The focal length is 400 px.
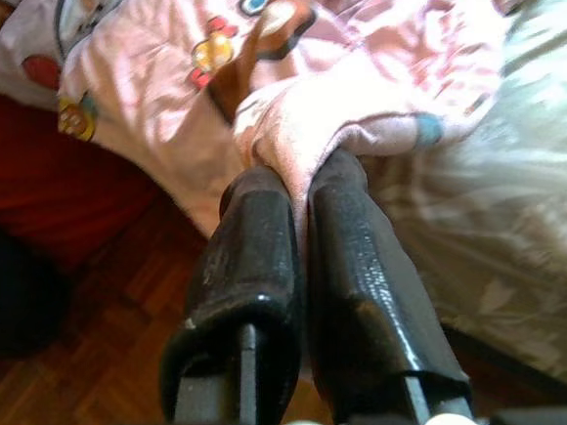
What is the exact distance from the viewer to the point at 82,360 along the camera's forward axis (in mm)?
883

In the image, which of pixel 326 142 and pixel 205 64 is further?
pixel 205 64

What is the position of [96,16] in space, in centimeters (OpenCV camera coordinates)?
(-32.5, -34.1, 67.5)

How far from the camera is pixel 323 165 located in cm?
7.7

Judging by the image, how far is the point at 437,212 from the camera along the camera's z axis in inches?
15.76

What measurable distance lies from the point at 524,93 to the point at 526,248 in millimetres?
162

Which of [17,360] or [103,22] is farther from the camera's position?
[17,360]

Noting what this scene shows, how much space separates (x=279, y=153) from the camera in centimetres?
7.7

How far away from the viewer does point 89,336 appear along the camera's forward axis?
907mm

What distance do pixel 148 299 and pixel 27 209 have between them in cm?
32.6

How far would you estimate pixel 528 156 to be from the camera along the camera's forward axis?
373mm

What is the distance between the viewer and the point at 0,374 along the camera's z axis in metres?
0.937

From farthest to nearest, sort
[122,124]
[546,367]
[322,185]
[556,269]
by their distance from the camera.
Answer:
[122,124] > [546,367] > [556,269] > [322,185]

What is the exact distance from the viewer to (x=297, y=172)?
0.237ft

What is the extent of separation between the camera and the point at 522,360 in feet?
1.660

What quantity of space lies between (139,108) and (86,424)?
680 millimetres

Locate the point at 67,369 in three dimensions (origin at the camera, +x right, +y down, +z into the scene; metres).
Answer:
(-0.494, 0.360, 0.883)

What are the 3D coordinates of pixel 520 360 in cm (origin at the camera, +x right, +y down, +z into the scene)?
(31.3, 19.5, 50.9)

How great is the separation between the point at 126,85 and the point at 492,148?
0.503 meters

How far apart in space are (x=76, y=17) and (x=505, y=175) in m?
0.708

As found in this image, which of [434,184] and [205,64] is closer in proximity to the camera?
[434,184]

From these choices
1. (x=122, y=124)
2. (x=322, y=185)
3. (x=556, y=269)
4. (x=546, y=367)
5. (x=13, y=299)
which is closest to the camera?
(x=322, y=185)

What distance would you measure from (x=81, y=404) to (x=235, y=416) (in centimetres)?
96.2
